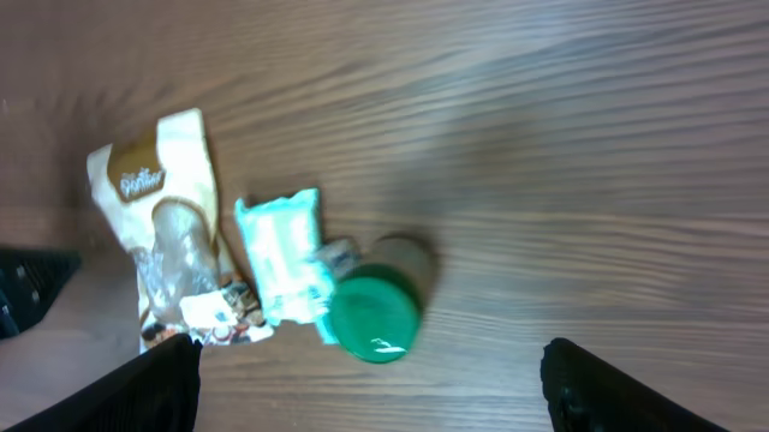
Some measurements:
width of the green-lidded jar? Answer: 5.8 centimeters
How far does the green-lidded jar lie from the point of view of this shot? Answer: I'd say 25.5 centimeters.
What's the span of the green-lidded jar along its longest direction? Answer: around 9.9 centimeters
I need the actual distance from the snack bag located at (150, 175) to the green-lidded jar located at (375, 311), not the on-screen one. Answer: Estimated: 25.4 centimeters.
